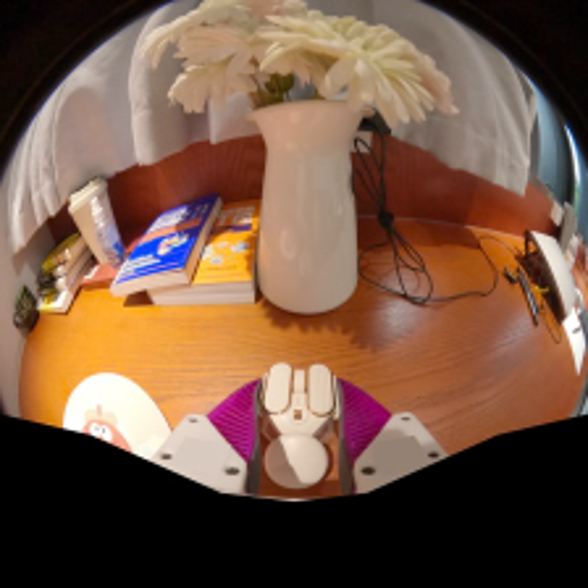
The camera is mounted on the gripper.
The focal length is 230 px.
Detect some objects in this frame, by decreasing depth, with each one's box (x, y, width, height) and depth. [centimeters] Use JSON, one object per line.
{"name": "blue book", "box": [110, 194, 113, 103], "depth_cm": 26.7}
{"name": "yellow book", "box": [150, 200, 110, 104], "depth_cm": 26.6}
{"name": "white ceramic vase", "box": [252, 100, 110, 215], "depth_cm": 19.9}

